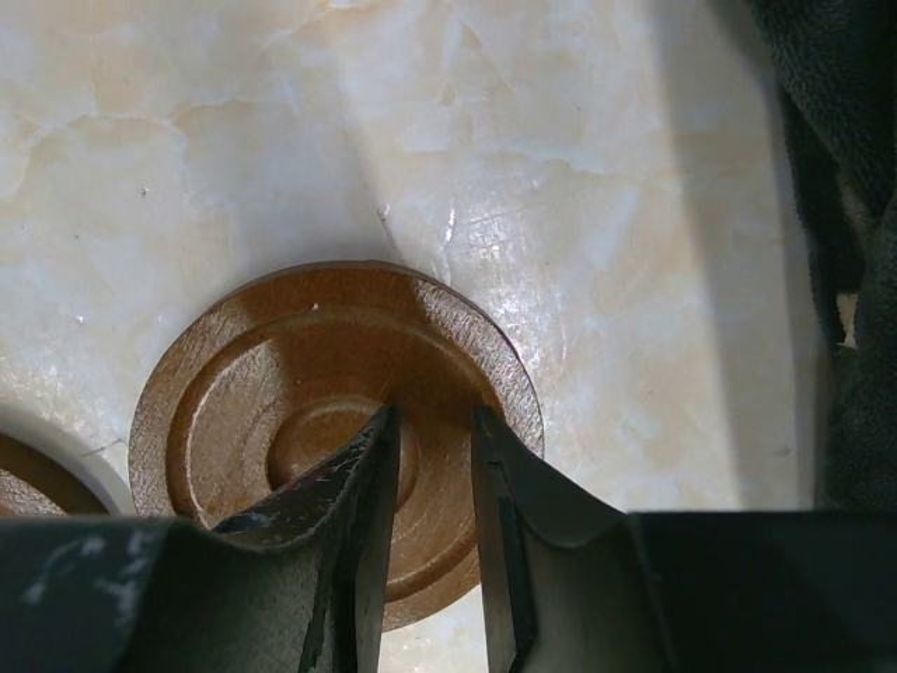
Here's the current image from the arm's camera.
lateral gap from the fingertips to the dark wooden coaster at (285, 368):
left 38 millimeters
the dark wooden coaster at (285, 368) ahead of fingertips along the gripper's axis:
6 millimeters
